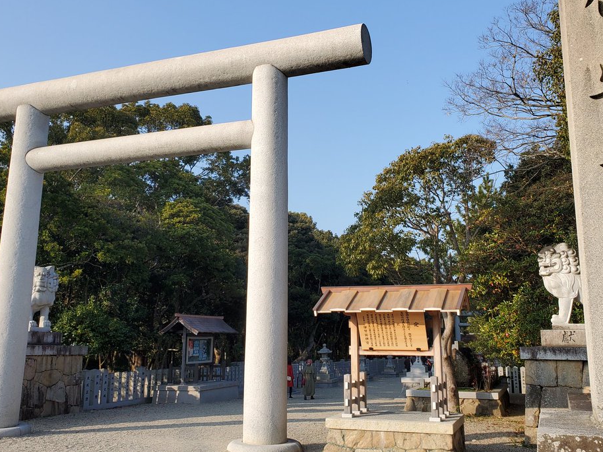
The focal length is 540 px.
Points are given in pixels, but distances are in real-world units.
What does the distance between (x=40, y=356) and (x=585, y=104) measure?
10.1 m

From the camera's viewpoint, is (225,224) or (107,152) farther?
(225,224)

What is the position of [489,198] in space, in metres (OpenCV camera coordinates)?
(5.46, -0.81, 15.34)

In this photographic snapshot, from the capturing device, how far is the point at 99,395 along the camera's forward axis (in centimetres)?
1210

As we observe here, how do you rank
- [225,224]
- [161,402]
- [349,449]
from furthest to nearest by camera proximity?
[225,224] → [161,402] → [349,449]

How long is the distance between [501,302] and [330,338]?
19.5m

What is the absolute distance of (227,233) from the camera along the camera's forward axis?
2446 cm

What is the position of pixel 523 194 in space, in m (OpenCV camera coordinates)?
(5.47, -0.78, 12.95)

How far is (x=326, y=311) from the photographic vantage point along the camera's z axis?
7.42 m

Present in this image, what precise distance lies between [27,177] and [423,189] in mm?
12789

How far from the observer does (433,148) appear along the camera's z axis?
17712 millimetres

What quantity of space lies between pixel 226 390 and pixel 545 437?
1322 cm

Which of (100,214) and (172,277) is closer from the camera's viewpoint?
(100,214)

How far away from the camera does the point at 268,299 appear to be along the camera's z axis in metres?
6.38

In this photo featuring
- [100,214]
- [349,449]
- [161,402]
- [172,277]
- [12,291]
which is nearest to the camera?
[349,449]

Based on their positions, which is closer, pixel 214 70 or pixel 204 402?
pixel 214 70

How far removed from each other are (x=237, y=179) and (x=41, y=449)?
26.2 meters

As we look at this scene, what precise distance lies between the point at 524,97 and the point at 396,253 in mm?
7612

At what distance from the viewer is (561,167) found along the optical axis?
12.8 meters

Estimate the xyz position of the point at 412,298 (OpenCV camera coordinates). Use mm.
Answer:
(1468, 954, 7035)

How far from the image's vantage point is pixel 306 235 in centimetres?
3005

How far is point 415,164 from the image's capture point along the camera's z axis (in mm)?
17865

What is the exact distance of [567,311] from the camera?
7.35m
